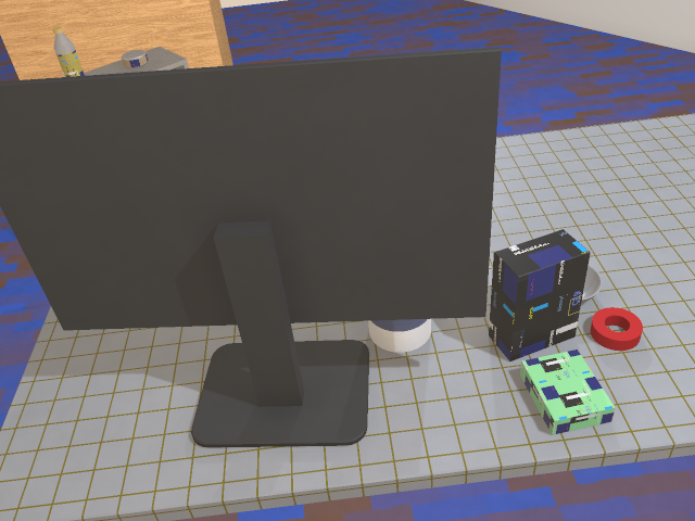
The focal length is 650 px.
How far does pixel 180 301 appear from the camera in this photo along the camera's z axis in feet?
2.488

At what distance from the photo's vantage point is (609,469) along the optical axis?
165.7 centimetres

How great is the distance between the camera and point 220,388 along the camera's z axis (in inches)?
33.95

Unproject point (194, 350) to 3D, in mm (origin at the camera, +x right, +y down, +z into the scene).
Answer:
(-218, 128, 936)

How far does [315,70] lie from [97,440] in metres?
0.550

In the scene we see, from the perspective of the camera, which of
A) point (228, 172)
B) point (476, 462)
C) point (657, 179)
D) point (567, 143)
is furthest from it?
point (567, 143)

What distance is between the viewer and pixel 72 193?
670 millimetres

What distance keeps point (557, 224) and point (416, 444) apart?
49.6 centimetres

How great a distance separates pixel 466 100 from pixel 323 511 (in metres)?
1.315

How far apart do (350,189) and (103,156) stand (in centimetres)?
24.4

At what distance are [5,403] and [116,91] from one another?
1.753 metres

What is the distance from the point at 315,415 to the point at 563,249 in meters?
0.368

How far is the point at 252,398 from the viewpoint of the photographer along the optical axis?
0.843 meters

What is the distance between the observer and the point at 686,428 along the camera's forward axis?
0.763 meters

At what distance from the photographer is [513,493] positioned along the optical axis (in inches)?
64.15

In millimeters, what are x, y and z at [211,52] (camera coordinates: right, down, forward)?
(-575, -877, 2758)

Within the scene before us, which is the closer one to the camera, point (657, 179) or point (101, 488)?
point (101, 488)

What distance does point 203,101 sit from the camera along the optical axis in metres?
0.598

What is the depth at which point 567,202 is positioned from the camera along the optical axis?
1134mm

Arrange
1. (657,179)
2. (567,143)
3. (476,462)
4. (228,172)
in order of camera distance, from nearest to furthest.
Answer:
(228,172), (476,462), (657,179), (567,143)

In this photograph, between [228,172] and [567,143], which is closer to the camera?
[228,172]

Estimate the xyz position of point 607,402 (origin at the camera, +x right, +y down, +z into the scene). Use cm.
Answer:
(30.5, 16.6, 76.7)

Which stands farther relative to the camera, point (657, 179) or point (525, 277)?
point (657, 179)
